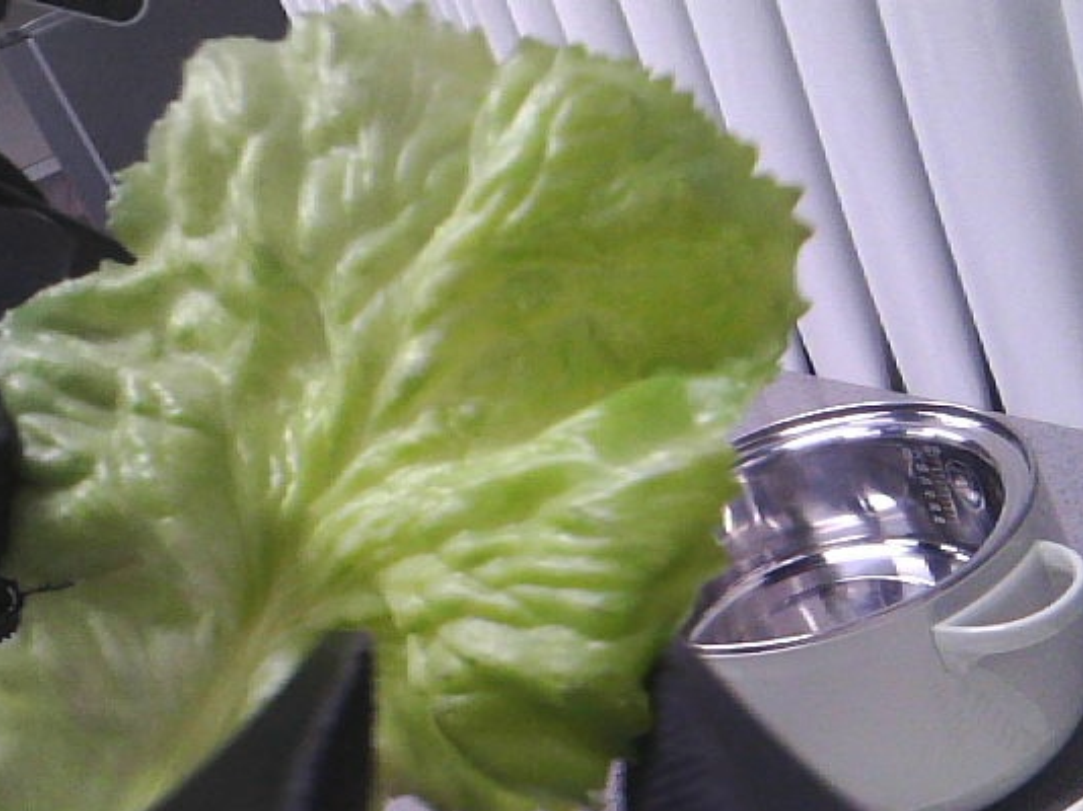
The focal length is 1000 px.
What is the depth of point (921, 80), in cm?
73.2
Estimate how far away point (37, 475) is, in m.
0.141
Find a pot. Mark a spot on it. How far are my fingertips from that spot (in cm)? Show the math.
Where the fingertips would meet: at (507, 705), depth ≈ 12.0 cm
Pot: at (897, 619), depth ≈ 43.4 cm
Forward = object depth - fingertip depth = 43.4 - 12.0 = 31.4 cm
Right of the fingertips ≈ 16.7 cm
Down from the fingertips ≈ 4.1 cm
Total distance = √(forward² + right² + down²) = √(31.4² + 16.7² + 4.1²) = 35.8 cm
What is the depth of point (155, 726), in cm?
13.5
